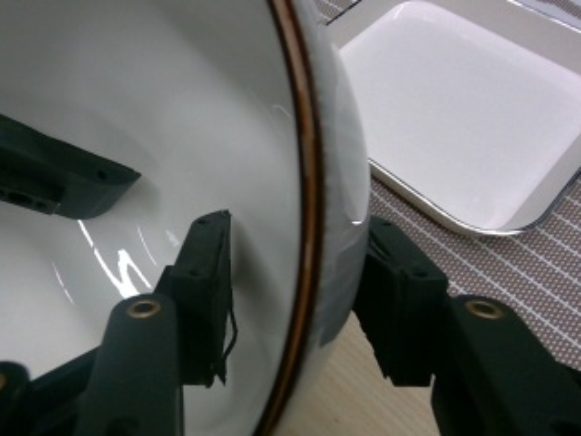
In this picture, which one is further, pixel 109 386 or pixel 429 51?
pixel 429 51

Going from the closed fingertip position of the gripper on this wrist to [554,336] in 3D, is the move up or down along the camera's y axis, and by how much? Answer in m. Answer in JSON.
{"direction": "down", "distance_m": 0.043}

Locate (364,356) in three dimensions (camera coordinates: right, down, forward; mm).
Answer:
(30, 58, 168)

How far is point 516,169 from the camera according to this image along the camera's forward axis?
210mm

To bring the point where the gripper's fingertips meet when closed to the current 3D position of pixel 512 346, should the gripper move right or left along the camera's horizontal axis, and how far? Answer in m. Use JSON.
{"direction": "right", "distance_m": 0.034}

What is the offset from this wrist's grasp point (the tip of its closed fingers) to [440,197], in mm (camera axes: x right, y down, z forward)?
(74, -17, 89)

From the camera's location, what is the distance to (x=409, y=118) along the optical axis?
0.738 feet

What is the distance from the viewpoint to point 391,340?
2.95 inches

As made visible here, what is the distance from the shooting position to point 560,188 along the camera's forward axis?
0.616ft

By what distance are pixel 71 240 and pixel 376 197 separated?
141mm

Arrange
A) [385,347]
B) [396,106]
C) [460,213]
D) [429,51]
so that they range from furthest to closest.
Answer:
1. [429,51]
2. [396,106]
3. [460,213]
4. [385,347]

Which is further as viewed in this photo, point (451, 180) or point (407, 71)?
point (407, 71)

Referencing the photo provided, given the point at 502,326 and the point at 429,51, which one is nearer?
the point at 502,326

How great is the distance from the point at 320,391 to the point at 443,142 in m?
0.142

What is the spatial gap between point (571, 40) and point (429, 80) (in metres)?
0.080

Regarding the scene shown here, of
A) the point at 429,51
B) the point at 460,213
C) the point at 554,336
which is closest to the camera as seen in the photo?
the point at 554,336

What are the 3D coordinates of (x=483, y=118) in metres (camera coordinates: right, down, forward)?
(0.106, -0.054, 0.225)

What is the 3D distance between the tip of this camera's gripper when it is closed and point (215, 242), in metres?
0.034

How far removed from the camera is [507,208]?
0.654 ft

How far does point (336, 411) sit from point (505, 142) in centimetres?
16.2

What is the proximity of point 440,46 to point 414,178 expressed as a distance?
10.2 cm

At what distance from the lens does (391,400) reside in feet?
0.528

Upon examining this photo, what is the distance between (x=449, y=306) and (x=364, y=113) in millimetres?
173

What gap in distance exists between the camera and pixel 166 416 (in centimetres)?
4.5

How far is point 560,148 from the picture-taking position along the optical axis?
8.54 inches

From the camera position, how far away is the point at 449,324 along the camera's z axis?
2.74 inches

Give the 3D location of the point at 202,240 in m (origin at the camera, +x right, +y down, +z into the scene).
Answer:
(-0.019, 0.005, 0.083)
